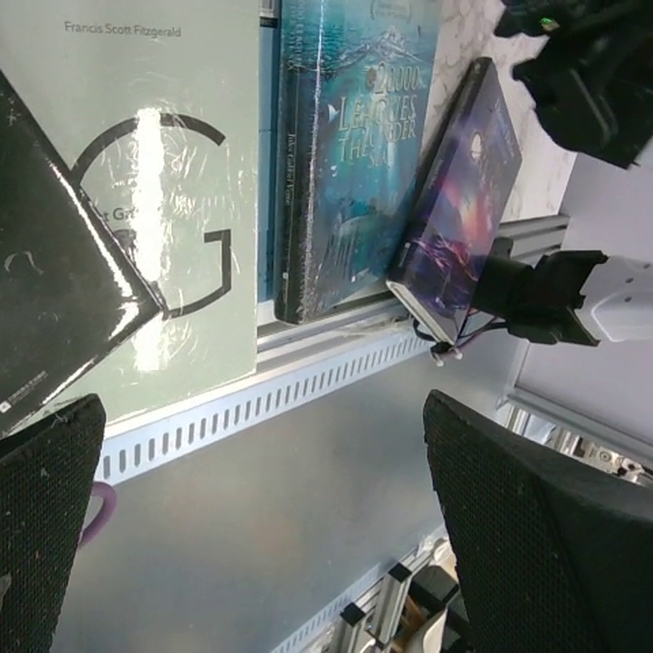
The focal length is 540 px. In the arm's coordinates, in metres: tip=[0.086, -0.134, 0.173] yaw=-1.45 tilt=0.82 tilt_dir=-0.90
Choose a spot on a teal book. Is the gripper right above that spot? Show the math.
Teal book: at (357, 57)
Going straight down, the gripper lands at: (66, 273)
Error right in the image ~ 0.186 m
Error up in the image ~ 0.082 m
Image right, in the arm's axes = (cos(yaw), sin(yaw)) = (cos(-1.45), sin(-1.45)) = (0.121, -0.993)
Image up, in the arm's axes = (-sin(yaw), cos(yaw)) = (0.993, 0.121)
Move = error right * image right + error up * image up = 0.186 * (0.121, -0.993) + 0.082 * (0.993, 0.121) = (0.104, -0.175) m
New position = tip + move = (0.086, -0.134) + (0.104, -0.175) = (0.190, -0.309) m
Length of the move = sqrt(0.104**2 + (-0.175)**2) = 0.204 m
Lined up (within 0.02 m)? 0.204 >= 0.02, so no
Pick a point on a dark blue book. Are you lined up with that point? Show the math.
Dark blue book: at (438, 265)
Going straight down, the gripper lands at: (66, 273)
Error right in the image ~ 0.322 m
Error up in the image ~ -0.082 m
Image right, in the arm's axes = (cos(yaw), sin(yaw)) = (cos(-1.45), sin(-1.45)) = (0.121, -0.993)
Image up, in the arm's axes = (-sin(yaw), cos(yaw)) = (0.993, 0.121)
Move = error right * image right + error up * image up = 0.322 * (0.121, -0.993) + (-0.082) * (0.993, 0.121) = (-0.042, -0.330) m
New position = tip + move = (0.086, -0.134) + (-0.042, -0.330) = (0.044, -0.464) m
Length of the move = sqrt((-0.042)**2 + (-0.330)**2) = 0.333 m
Lined up (within 0.02 m)? 0.333 >= 0.02, so no
